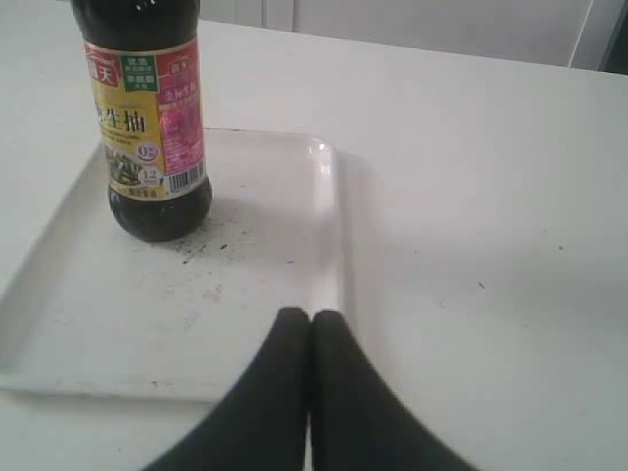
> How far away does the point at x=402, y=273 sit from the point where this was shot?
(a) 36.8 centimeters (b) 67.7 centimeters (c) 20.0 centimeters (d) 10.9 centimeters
(a) 36.8 centimeters
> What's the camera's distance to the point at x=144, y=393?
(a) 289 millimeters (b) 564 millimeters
(a) 289 millimeters
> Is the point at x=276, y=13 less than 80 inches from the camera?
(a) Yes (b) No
(a) Yes
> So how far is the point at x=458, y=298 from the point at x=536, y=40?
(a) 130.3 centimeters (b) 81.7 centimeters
(b) 81.7 centimeters
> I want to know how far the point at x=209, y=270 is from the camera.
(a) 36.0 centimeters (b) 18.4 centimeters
(a) 36.0 centimeters
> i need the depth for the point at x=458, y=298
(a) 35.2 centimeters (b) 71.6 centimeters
(a) 35.2 centimeters
